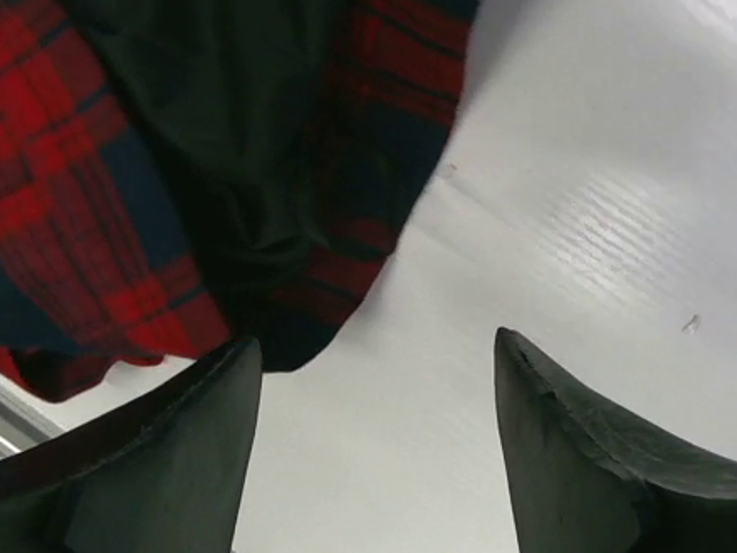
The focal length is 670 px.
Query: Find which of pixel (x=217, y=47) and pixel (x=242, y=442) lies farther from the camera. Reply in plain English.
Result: Between pixel (x=217, y=47) and pixel (x=242, y=442), the greater distance from the camera belongs to pixel (x=217, y=47).
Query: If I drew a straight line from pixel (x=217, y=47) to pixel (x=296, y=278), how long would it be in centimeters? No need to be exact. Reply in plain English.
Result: A straight line from pixel (x=217, y=47) to pixel (x=296, y=278) would be 8cm long.
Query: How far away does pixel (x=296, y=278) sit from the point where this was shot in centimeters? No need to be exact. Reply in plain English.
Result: Pixel (x=296, y=278) lies at roughly 23cm from the camera.
